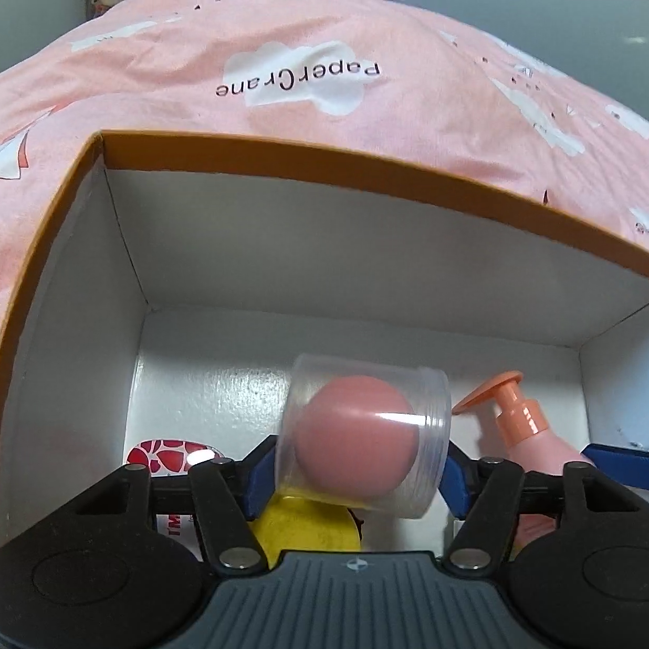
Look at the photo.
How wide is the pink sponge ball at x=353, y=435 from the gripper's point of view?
about 4.0 cm
